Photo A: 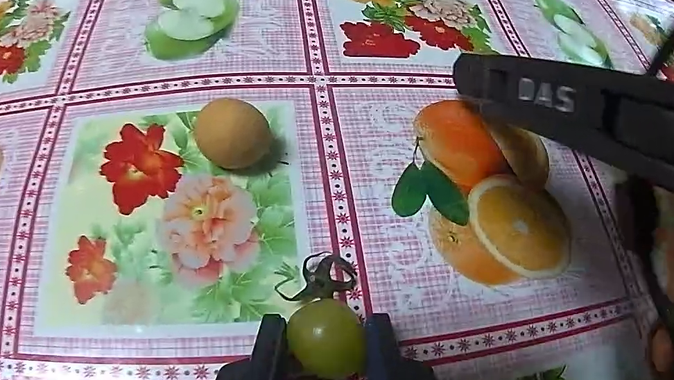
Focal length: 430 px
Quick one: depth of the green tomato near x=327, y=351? 112 mm
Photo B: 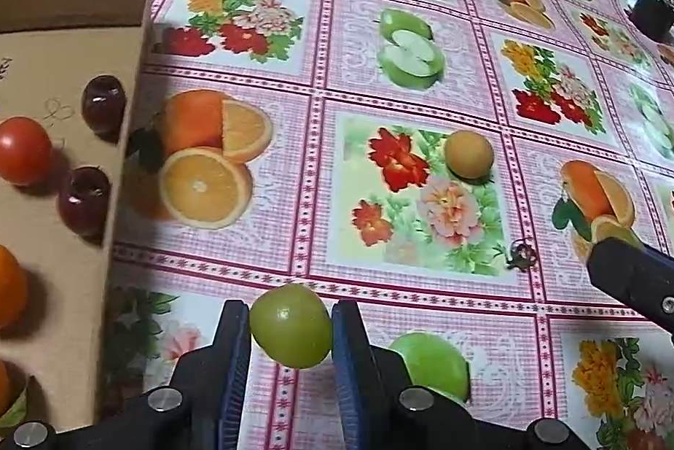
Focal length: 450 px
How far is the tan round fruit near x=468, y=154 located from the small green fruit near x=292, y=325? 154 mm
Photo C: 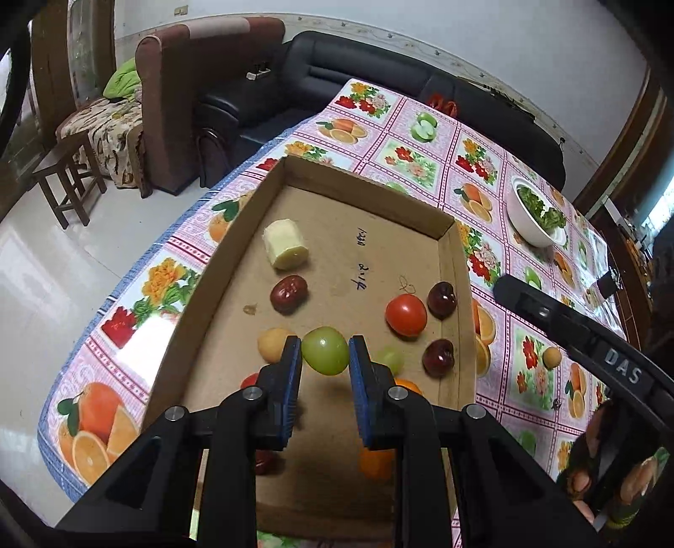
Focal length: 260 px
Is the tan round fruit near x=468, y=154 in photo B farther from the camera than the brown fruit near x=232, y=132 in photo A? yes
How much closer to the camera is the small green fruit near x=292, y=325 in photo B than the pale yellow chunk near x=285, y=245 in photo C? 83 mm
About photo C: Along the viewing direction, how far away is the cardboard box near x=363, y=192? 265 mm
